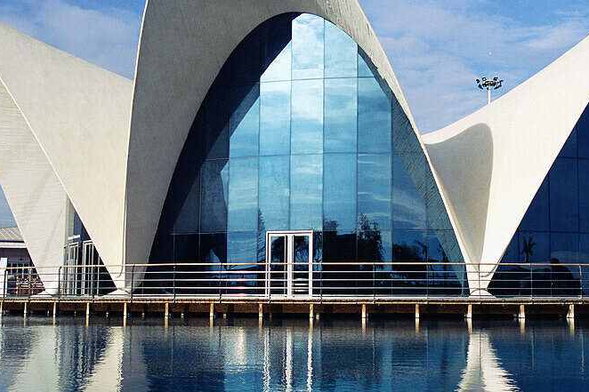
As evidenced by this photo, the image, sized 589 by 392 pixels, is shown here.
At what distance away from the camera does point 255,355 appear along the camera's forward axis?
42.7 feet

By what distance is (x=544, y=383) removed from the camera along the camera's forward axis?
31.5ft

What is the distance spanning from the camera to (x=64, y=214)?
96.7ft

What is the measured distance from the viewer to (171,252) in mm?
25656

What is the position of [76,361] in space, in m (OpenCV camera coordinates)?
(-3.24, 2.47, 12.46)

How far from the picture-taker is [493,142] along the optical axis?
77.7 feet

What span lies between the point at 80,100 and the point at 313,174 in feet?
25.3

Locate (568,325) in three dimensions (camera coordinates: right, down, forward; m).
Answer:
(6.48, 3.09, 18.75)

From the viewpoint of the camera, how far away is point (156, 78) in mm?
23945

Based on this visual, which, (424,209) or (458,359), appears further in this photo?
(424,209)

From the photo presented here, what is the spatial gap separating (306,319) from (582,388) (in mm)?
12565

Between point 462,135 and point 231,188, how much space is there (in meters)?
7.67

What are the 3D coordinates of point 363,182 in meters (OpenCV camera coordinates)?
(2.01, -0.39, 23.46)

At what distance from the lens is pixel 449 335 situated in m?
16.3

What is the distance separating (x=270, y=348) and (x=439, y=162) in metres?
12.1

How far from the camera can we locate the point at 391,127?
77.2 ft

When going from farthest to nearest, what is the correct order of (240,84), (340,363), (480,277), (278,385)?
1. (240,84)
2. (480,277)
3. (340,363)
4. (278,385)

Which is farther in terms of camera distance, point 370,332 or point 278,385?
point 370,332

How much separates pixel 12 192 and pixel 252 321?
1160cm

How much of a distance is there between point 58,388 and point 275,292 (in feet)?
47.6

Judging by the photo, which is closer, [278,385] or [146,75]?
[278,385]

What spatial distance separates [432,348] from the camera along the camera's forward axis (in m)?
13.7

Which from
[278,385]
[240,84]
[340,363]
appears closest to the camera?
[278,385]
